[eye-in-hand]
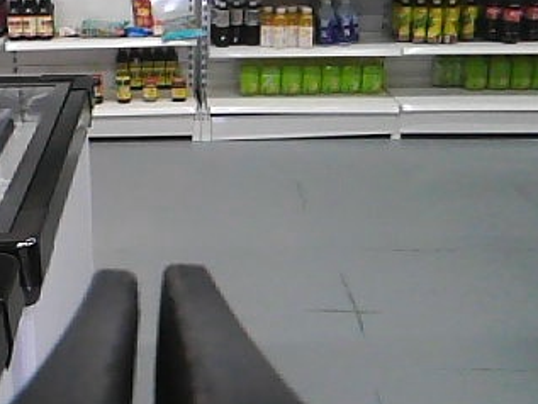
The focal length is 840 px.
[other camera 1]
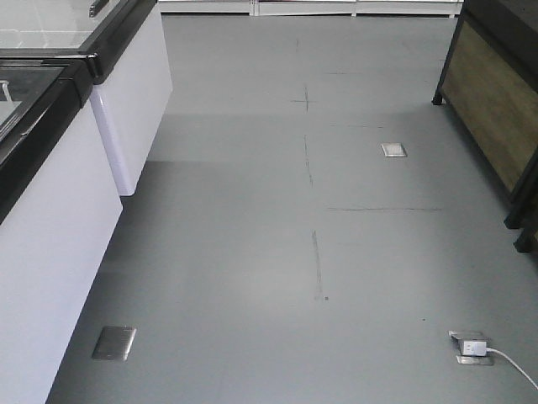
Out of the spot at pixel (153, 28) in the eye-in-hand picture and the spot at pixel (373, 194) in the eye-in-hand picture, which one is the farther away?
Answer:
The spot at pixel (153, 28) in the eye-in-hand picture.
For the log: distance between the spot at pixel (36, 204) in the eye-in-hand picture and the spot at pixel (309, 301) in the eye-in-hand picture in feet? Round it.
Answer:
5 ft.
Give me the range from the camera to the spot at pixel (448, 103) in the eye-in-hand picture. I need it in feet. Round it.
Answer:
14 ft.
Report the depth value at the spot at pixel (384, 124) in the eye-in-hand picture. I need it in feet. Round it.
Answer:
13 ft.
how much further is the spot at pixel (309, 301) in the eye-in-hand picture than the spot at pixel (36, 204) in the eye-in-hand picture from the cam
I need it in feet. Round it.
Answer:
5 ft.
